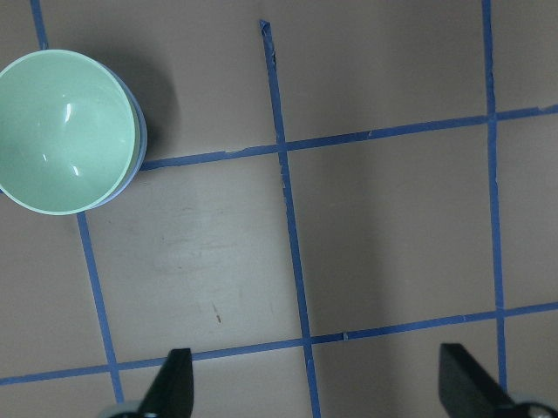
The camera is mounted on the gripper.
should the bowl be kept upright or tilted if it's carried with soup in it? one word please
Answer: upright
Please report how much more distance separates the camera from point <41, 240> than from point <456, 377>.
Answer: approximately 34.0 cm
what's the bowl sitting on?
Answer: a grey surface with blue lines
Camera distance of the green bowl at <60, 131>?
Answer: approximately 43.7 cm
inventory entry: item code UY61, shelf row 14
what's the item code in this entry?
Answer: the item code is UY61.
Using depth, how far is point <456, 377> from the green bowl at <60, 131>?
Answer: approximately 44.8 cm
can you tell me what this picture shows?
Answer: a pale green bowl sits at the upper left of a grey surface marked with a grid of blue lines, with dark gripper fingers at the bottom edge.
